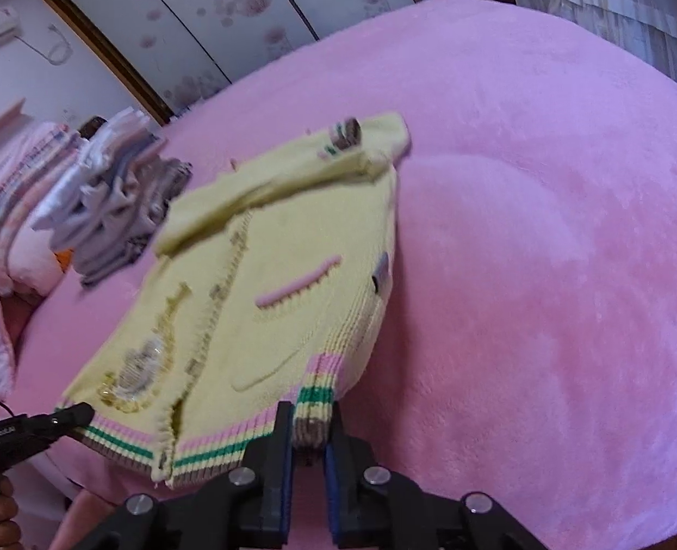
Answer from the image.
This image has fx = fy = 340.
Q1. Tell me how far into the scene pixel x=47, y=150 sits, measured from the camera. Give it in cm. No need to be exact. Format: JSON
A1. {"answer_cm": 79}

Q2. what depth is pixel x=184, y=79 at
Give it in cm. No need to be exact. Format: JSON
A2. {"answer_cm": 204}

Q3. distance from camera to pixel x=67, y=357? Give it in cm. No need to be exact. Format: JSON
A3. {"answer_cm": 40}

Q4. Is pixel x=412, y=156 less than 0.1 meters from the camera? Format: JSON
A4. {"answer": false}

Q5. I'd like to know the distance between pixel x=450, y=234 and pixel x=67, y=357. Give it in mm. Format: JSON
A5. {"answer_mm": 574}

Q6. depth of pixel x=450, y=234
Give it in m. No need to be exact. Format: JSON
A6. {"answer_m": 0.22}

